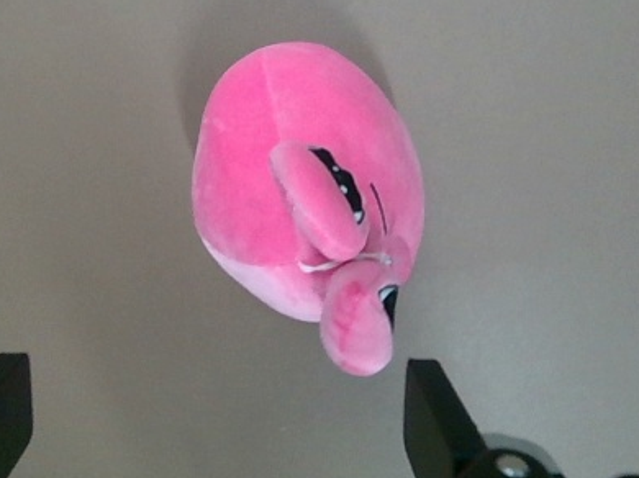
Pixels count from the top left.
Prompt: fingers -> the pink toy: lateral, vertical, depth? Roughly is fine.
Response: Go 0.03 m to the right, 0.04 m up and 0.13 m forward.

